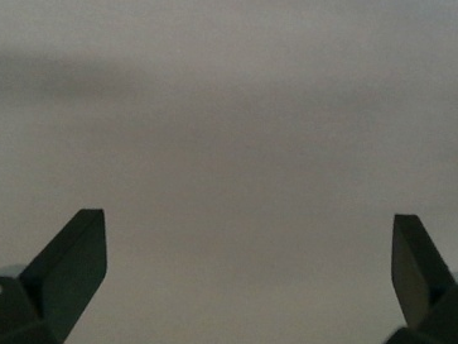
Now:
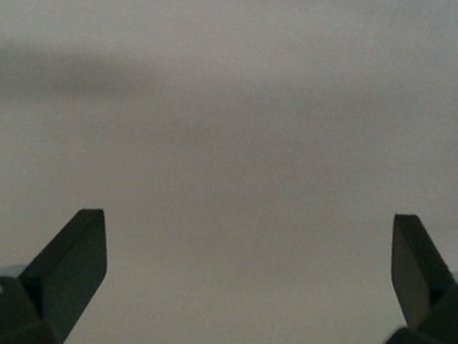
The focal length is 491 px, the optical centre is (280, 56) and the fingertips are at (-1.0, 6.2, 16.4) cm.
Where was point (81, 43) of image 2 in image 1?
[82, 50]
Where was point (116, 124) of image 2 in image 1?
[116, 126]
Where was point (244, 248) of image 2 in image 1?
[243, 247]
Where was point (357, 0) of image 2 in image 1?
[348, 5]
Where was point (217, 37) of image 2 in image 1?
[214, 42]
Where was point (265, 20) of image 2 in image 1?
[260, 26]
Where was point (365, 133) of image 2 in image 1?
[359, 132]
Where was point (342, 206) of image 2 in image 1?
[340, 204]
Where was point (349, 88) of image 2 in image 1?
[342, 89]
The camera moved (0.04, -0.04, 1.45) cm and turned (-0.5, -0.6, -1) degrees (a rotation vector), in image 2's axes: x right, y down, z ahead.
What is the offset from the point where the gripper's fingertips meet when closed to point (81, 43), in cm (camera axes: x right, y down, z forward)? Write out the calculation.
Same point in image 1: (82, 50)
Lens distortion: small
Corrected for the turn = (82, 50) rotated by (0.5, 0.6, 1) degrees = (88, 42)
Disparity in x = 88 - 81 = 7 px, too small to triangulate
Estimated depth ~ 29.6 cm
Right of the camera = (x - centre x) * depth / focal length = (81 - 280) * 29.6 / 491 = -12.0 cm
Down from the camera = (y - centre y) * depth / focal length = (43 - 56) * 29.6 / 491 = -0.8 cm
Offset = (right, down, depth) - fingertips = (-12.0, -0.8, 29.6) - (-1.0, 6.2, 16.4) = (-11.0, -7.0, 13.2) cm
Would the fingertips close on that exact spot? no
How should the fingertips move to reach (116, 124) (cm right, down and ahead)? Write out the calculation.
Same point in image 1: (116, 126)
Lens distortion: small
Corrected for the turn = (116, 126) rotated by (0.5, 0.6, 1) degrees = (121, 119)
Disparity in x = 121 - 116 = 5 px, too small to triangulate
Estimated depth ~ 31.7 cm
Right of the camera = (x - centre x) * depth / focal length = (116 - 280) * 31.7 / 491 = -10.6 cm
Down from the camera = (y - centre y) * depth / focal length = (124 - 56) * 31.7 / 491 = 4.4 cm
Offset = (right, down, depth) - fingertips = (-10.6, 4.4, 31.7) - (-1.0, 6.2, 16.4) = (-9.6, -1.8, 15.3) cm
Would the fingertips close on that exact spot? no
